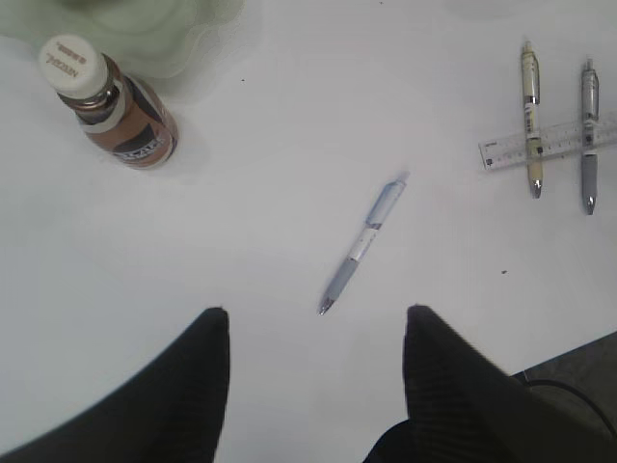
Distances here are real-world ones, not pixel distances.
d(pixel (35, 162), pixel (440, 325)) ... 40.6 centimeters
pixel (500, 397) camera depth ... 7.8 centimeters
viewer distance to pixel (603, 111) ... 45.7 centimeters
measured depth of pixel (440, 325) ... 10.7 centimeters
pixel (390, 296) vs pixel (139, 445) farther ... pixel (390, 296)
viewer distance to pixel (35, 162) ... 40.8 centimeters
